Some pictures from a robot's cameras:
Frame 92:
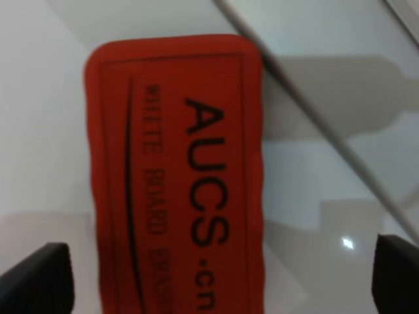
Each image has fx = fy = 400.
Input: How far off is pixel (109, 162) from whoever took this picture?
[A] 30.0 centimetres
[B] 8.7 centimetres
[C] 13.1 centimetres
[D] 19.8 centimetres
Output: C
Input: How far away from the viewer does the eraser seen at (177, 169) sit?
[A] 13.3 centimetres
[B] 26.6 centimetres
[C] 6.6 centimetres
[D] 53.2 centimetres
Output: A
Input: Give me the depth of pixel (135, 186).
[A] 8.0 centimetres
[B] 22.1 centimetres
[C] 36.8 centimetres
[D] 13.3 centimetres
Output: D
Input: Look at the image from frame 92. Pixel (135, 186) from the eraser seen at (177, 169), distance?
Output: 1.5 centimetres
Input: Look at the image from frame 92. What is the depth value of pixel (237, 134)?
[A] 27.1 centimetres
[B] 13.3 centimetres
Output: B
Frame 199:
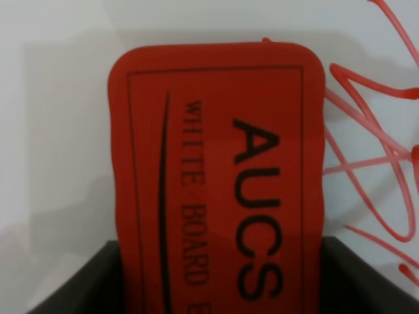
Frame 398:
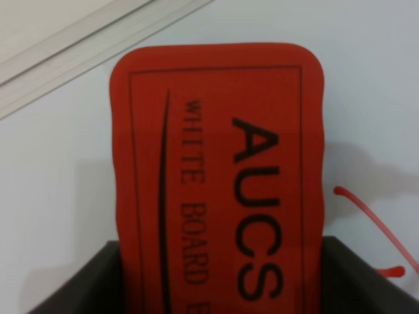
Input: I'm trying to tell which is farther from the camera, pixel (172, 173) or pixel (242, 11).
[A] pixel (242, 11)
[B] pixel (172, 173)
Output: A
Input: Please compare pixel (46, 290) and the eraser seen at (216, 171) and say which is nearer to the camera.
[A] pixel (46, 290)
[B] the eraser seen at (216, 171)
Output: B
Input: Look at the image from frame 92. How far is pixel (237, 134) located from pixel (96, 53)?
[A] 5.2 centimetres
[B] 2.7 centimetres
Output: A
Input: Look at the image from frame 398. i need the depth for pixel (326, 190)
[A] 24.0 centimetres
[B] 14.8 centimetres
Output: B
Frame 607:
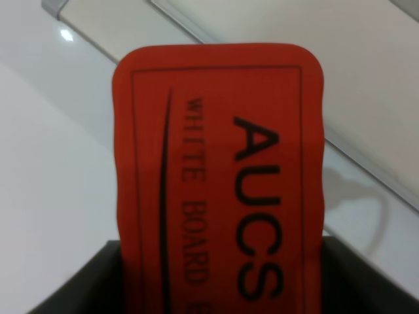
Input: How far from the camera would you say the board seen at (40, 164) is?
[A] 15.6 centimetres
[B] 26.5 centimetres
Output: B
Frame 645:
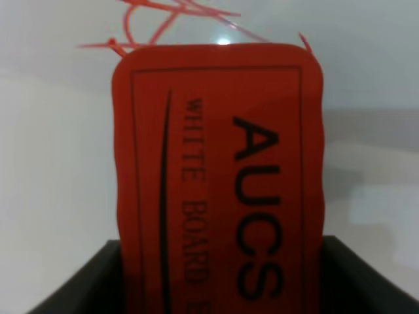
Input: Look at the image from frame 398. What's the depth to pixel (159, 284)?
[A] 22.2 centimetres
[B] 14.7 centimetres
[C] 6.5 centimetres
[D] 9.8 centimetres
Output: D
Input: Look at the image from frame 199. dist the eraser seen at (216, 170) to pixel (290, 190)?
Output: 1.9 centimetres
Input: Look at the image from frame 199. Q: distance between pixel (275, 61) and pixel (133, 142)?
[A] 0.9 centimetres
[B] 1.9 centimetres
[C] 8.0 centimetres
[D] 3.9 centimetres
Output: D
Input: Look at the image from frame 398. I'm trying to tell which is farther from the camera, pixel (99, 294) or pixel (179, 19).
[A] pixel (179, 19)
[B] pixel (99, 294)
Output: A
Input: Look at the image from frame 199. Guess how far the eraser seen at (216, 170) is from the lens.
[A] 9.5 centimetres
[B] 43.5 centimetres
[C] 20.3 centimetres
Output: A
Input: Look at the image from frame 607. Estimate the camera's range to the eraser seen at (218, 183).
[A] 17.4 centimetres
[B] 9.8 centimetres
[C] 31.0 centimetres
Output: B
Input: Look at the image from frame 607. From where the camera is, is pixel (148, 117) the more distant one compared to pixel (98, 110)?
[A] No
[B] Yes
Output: A
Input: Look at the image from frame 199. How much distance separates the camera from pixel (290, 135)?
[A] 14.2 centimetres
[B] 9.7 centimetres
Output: B
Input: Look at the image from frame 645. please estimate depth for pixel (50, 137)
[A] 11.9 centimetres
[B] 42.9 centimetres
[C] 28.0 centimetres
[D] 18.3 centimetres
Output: D
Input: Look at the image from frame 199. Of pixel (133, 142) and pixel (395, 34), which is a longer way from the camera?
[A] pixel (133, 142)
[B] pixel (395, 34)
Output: B
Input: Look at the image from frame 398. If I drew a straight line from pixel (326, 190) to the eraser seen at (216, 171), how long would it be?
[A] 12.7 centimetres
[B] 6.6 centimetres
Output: B
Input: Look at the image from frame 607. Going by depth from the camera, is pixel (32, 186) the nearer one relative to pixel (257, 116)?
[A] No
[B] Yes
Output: A
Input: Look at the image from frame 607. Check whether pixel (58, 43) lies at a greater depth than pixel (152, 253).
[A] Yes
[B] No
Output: A
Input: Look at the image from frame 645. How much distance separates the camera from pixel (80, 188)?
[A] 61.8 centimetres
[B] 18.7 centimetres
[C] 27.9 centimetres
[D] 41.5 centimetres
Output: B
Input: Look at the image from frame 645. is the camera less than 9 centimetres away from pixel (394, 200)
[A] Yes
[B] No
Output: B
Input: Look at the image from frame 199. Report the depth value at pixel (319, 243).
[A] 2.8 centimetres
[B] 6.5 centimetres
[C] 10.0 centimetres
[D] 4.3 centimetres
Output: C
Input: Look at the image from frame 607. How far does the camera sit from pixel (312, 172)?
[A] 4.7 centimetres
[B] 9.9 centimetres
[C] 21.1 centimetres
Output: B
